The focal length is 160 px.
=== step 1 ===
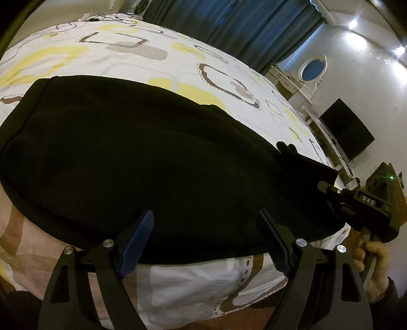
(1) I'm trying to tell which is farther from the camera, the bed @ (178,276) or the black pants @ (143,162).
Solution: black pants
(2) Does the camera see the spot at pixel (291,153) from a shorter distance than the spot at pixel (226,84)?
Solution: yes
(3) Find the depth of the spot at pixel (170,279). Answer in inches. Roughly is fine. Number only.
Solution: 4
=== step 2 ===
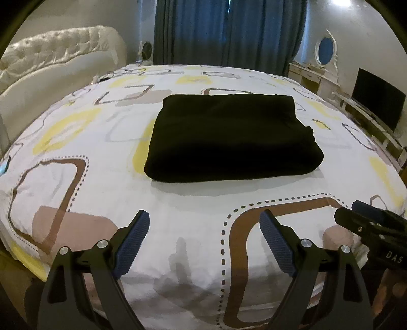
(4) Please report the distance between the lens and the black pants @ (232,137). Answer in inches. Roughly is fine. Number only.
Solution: 9
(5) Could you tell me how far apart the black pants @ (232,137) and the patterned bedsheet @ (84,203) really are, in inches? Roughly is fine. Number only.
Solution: 10
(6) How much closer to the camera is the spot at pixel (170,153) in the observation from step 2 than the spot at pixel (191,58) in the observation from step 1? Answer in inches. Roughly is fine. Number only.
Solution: 11
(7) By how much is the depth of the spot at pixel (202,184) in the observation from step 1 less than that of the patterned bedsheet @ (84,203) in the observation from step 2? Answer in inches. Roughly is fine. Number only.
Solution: 1
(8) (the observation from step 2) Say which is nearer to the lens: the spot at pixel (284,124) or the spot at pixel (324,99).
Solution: spot at pixel (284,124)
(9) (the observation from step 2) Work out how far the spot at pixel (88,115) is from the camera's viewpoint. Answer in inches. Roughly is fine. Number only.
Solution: 15
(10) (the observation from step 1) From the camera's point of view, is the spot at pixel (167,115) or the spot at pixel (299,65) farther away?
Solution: spot at pixel (299,65)
